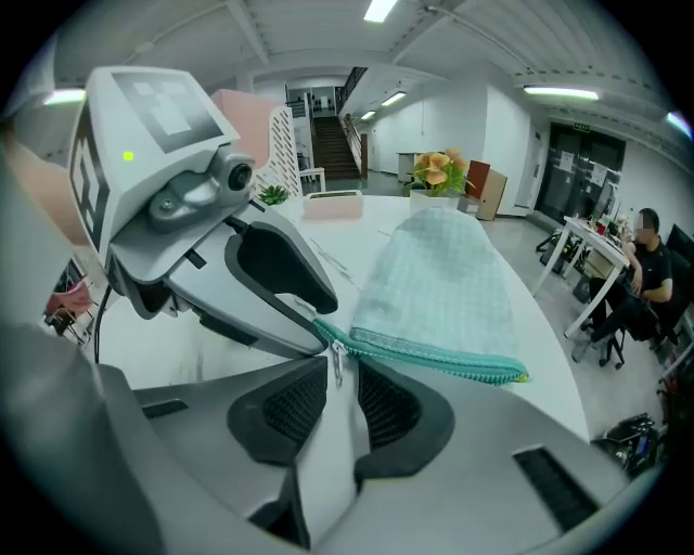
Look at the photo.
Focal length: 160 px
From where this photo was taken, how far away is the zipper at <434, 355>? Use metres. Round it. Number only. 0.09
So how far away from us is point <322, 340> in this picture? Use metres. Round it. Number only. 0.12
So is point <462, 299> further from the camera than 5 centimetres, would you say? Yes.
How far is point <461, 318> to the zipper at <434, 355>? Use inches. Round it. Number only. 2
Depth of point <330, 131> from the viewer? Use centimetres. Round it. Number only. 387
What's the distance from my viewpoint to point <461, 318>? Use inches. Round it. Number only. 4
